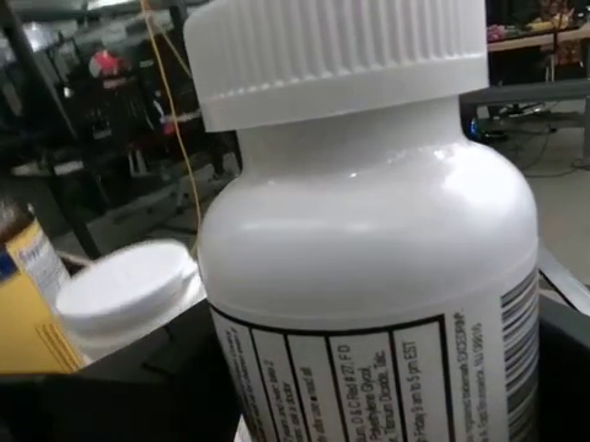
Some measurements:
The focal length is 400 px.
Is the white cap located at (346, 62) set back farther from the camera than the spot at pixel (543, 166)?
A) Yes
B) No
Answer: B
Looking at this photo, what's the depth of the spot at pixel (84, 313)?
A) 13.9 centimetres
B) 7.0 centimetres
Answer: A
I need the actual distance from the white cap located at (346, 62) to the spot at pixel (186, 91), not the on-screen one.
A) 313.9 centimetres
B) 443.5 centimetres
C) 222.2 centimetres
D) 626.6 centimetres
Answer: A
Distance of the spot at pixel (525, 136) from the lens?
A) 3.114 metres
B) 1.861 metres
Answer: A
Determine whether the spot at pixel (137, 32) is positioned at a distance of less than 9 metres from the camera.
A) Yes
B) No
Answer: A
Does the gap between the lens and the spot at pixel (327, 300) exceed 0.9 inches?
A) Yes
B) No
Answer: A
